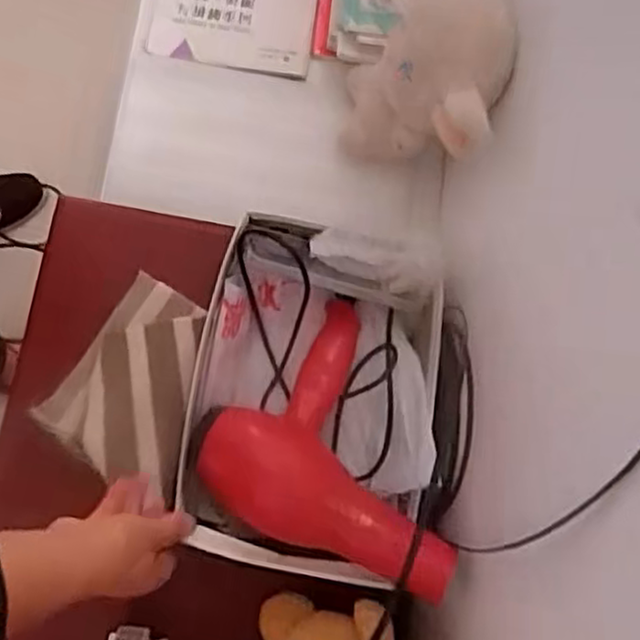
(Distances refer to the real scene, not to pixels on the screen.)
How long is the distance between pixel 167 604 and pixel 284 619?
109 mm

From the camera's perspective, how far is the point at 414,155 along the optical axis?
71.1 centimetres

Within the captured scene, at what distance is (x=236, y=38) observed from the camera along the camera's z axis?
2.431ft

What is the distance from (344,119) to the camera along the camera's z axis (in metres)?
0.73

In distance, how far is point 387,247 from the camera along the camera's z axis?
623 mm

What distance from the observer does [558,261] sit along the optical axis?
0.66 meters

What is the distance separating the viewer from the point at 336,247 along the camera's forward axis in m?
0.63

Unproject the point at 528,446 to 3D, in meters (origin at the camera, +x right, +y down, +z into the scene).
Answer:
(0.186, 0.107, 0.690)

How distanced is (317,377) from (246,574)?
19.1 centimetres

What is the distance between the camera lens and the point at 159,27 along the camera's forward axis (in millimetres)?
723

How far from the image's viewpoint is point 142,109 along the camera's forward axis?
69.5 cm

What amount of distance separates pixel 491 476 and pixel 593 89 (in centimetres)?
36.4

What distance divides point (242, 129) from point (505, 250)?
29.4 centimetres

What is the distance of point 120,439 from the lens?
2.130 feet

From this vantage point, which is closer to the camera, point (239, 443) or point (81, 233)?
point (239, 443)

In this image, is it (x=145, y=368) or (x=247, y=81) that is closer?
(x=145, y=368)

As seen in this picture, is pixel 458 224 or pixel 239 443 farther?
pixel 458 224

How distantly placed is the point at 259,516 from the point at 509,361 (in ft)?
0.91

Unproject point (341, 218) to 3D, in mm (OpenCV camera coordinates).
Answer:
(21, -108, 714)

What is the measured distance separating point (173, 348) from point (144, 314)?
0.04 m

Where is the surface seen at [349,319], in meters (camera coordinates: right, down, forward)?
(0.026, -0.005, 0.673)
